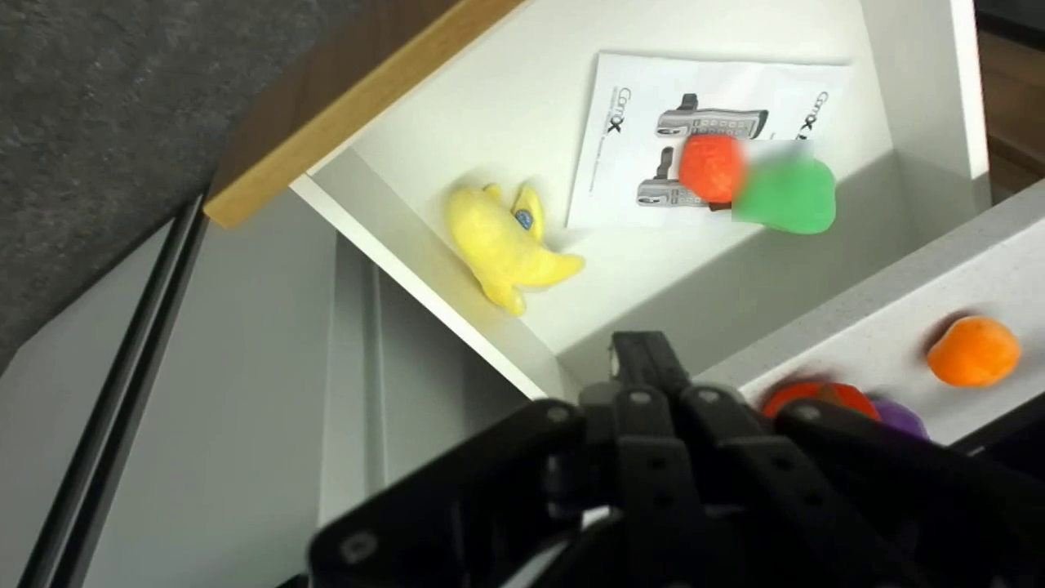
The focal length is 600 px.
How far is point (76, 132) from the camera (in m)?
1.080
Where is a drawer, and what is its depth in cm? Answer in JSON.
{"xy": [653, 299], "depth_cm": 59.8}
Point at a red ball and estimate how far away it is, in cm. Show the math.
Pixel: (711, 167)
Edge pixels: (708, 204), (717, 134)
Size in pixels = √((717 - 708)² + (204 - 134)²) = 71 px
Real size ≈ 5.7 cm
Distance = focal length × real size / size in pixels = 600 × 5.7 / 71 = 48.2 cm
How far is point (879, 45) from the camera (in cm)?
47.4
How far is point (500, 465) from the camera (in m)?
0.104
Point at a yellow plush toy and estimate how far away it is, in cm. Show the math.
Pixel: (499, 245)
Edge pixels: (471, 185), (541, 287)
Size in pixels = √((541 - 471)² + (287 - 185)²) = 124 px
Real size ≈ 10.5 cm
Distance = focal length × real size / size in pixels = 600 × 10.5 / 124 = 50.8 cm
